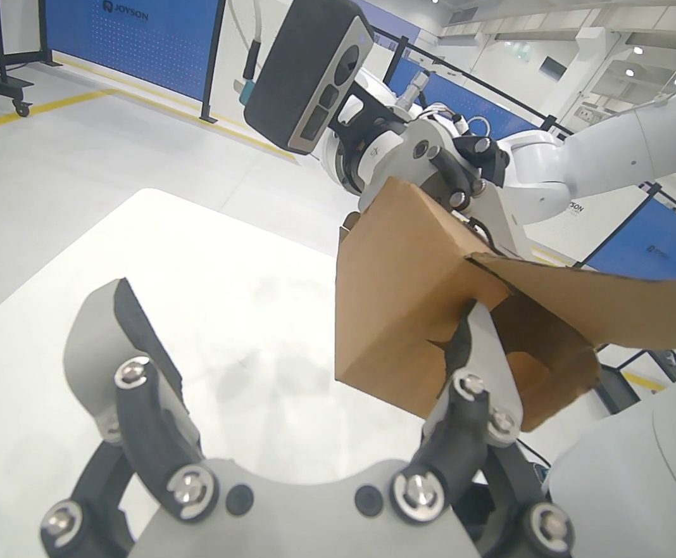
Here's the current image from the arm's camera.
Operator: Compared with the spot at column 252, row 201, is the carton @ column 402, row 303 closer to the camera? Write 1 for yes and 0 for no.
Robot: 1
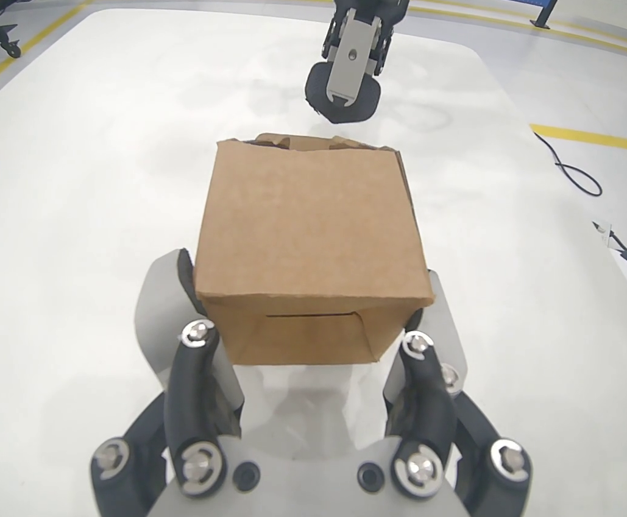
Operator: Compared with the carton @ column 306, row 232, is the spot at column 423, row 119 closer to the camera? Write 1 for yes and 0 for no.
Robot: 0
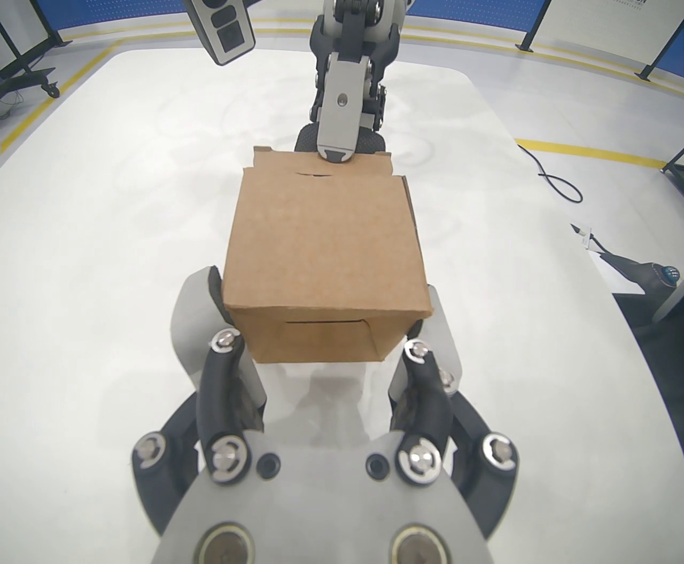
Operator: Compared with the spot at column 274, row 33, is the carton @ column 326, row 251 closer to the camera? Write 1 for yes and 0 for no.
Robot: 1
